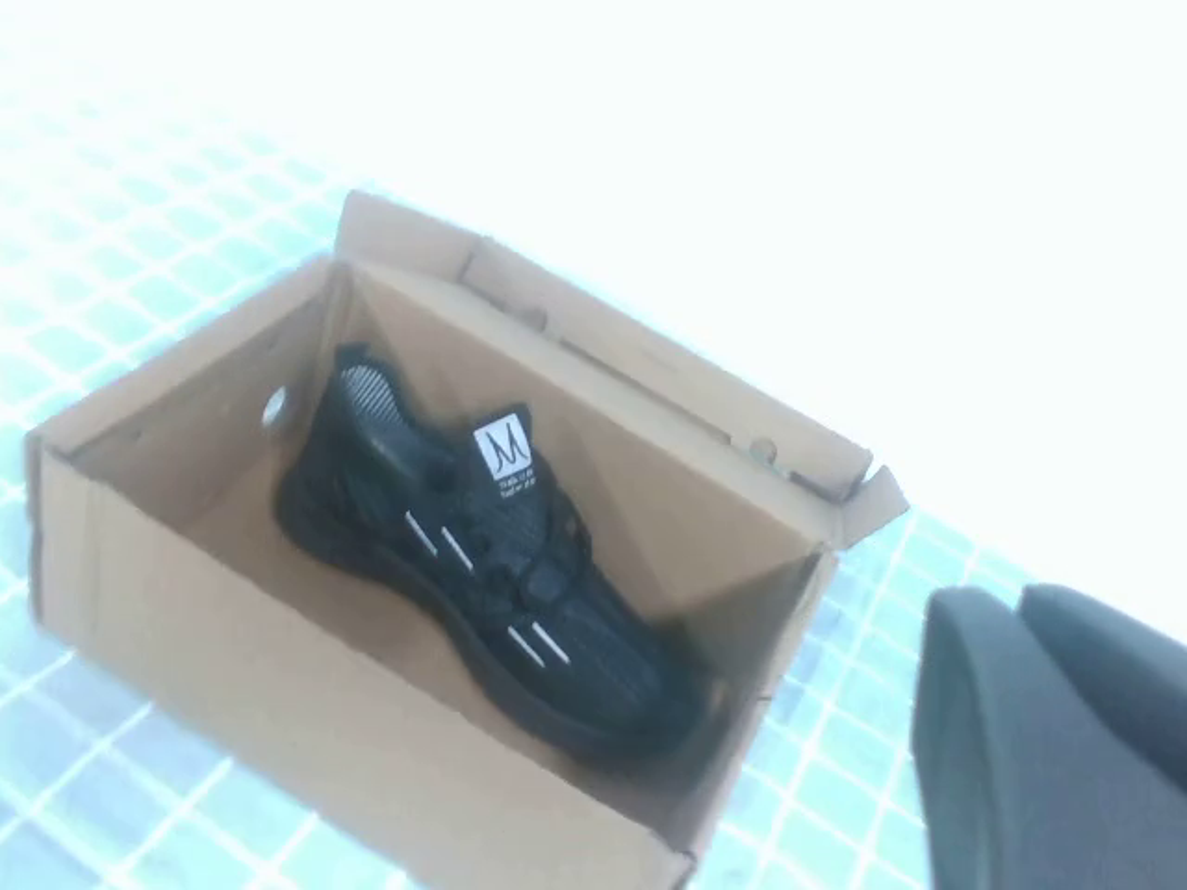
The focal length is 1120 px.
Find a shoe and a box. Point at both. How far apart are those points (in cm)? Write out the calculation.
Shoe: at (486, 559), depth ≈ 57.6 cm
Box: at (225, 622), depth ≈ 46.4 cm
Difference in the image plane ≈ 9.8 cm
Depth difference = 57.6 - 46.4 = 11.2 cm
Distance = √(difference in the image plane² + depth difference²) = √(9.8² + 11.2²) = 14.9 cm
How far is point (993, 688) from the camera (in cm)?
9.3
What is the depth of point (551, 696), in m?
0.568
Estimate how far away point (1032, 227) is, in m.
0.670
